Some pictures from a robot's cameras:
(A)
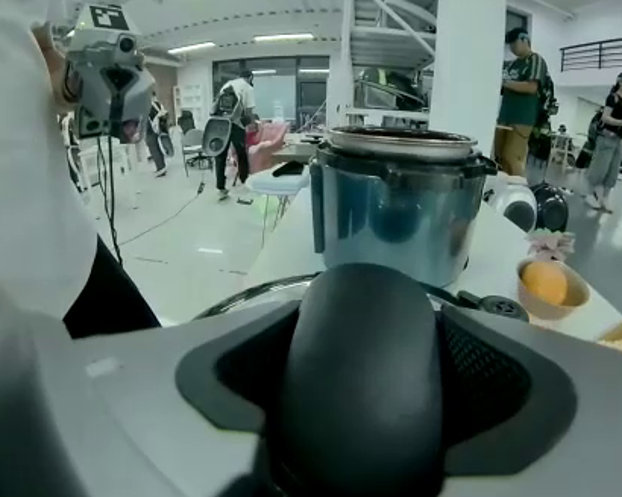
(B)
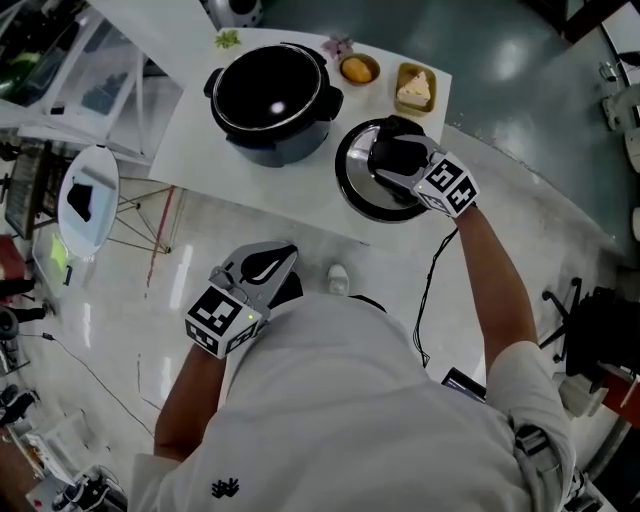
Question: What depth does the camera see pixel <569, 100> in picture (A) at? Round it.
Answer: 9 ft

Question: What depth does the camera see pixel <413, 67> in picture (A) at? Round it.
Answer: 5 ft

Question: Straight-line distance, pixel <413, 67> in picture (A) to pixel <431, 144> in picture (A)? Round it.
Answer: 6 ft

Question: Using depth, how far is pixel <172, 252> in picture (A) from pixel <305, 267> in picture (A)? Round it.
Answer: 7 ft

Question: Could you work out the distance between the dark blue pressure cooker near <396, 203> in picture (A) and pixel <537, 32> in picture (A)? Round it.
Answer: 26 ft

